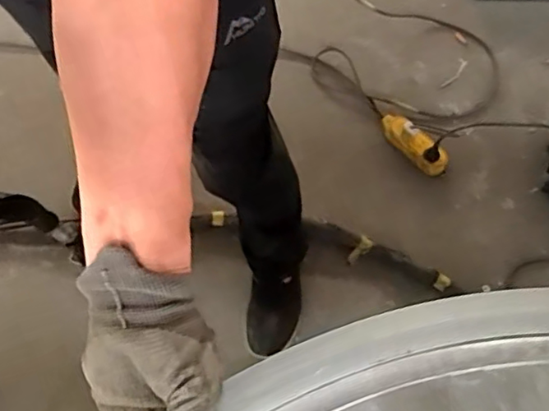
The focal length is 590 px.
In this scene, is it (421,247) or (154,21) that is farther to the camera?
(421,247)

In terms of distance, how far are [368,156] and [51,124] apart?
752mm

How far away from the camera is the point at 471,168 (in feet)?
4.201

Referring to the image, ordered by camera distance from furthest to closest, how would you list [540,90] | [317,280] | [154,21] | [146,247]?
[540,90]
[317,280]
[146,247]
[154,21]

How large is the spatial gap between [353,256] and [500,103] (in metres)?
0.533

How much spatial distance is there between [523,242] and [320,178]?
1.457 ft

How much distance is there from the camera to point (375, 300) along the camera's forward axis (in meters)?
1.150

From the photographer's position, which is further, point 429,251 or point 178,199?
point 429,251

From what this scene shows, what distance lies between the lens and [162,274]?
0.363 metres

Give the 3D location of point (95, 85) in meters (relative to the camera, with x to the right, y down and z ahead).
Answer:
(-0.102, -0.068, 0.335)

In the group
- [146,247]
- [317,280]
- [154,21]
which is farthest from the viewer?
[317,280]

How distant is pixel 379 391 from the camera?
0.403 meters

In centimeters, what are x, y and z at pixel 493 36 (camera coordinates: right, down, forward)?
(54.6, -42.1, 146.7)

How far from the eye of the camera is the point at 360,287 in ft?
3.821

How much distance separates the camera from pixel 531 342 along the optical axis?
412mm

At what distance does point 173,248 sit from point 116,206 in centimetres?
4.3

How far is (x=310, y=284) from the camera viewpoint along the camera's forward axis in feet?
3.900

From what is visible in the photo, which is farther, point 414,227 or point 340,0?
point 340,0

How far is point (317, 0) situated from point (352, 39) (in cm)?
12.3

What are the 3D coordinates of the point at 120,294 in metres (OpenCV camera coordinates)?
(-0.095, 0.055, 0.363)

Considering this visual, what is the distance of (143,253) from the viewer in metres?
0.358

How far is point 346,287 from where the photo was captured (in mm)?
1173

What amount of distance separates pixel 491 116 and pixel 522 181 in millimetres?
182
